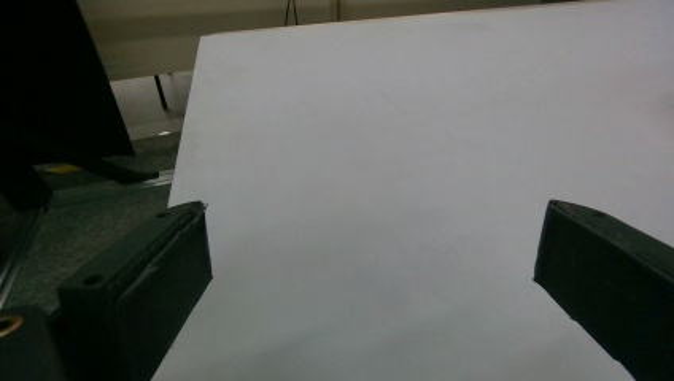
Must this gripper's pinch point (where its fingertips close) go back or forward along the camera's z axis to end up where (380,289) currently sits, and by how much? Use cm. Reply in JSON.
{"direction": "forward", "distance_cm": 3.3}

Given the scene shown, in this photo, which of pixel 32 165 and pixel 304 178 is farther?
pixel 32 165

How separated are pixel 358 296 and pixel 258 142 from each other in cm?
12.8

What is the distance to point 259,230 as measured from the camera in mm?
171

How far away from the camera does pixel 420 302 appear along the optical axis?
142mm

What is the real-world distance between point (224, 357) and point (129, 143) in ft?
4.334

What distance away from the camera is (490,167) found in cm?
20.6

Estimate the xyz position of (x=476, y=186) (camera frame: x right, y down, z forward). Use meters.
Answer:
(0.078, -0.002, 0.194)

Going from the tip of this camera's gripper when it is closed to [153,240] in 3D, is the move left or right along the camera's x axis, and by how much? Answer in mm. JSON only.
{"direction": "left", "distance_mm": 48}

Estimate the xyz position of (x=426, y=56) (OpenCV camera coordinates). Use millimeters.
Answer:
(86, -129, 330)

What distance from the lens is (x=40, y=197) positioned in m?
1.210

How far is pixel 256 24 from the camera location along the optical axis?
115.0cm

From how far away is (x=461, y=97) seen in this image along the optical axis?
0.270 m

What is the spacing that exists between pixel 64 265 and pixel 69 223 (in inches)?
7.56

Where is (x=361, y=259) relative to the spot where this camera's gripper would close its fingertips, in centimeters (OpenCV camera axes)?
(0.2, 2.4, 4.4)

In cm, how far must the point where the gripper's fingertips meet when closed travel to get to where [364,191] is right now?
7.8

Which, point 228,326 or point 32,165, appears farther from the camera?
point 32,165

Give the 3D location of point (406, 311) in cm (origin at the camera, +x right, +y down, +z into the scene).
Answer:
(2.8, 4.9, 13.9)

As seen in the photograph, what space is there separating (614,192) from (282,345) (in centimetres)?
19.3

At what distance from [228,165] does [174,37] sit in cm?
111.3

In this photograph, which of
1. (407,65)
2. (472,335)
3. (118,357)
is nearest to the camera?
(118,357)

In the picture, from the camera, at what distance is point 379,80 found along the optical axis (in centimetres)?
29.3

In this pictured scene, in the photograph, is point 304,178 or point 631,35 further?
point 631,35

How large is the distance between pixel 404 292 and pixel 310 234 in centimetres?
5.3

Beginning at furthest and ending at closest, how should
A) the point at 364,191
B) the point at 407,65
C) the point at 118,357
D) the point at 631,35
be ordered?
the point at 631,35 > the point at 407,65 > the point at 364,191 > the point at 118,357

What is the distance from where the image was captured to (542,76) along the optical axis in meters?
0.299

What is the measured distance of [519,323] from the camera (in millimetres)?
135
